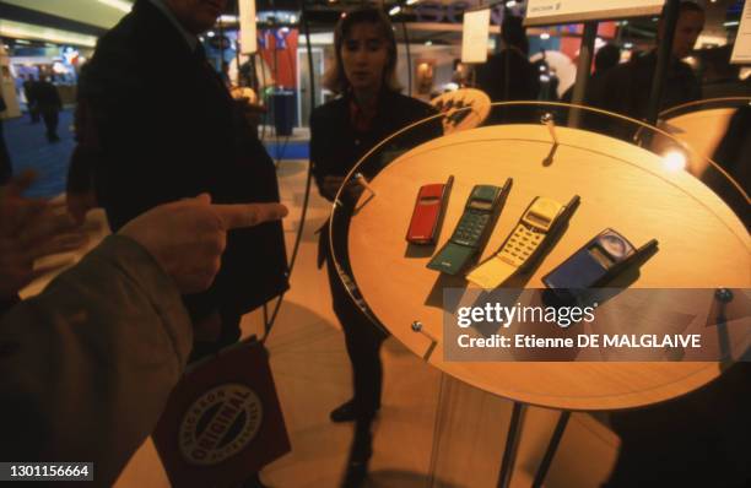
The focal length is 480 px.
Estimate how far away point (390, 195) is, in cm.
70.0
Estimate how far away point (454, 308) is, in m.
0.553
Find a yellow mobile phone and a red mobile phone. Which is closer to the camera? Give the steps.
Yellow mobile phone: at (524, 242), depth ≈ 56.6 cm
Red mobile phone: at (428, 212), depth ≈ 63.5 cm
Compare the depths: 56.6 < 63.5
Closer: yellow mobile phone
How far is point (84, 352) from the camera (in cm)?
35.1
